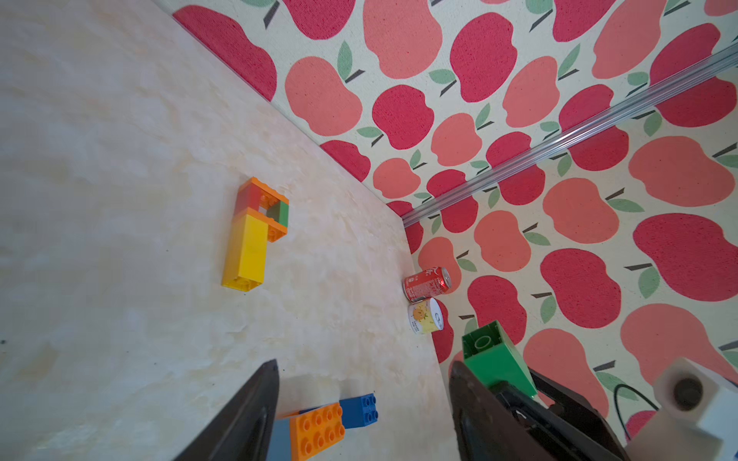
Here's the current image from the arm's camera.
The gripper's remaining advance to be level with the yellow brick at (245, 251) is 7.4in.
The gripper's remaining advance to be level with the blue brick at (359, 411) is 5.4in.
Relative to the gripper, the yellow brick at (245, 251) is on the left.
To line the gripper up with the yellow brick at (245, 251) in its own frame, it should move 5.3in to the left and 2.7in down.
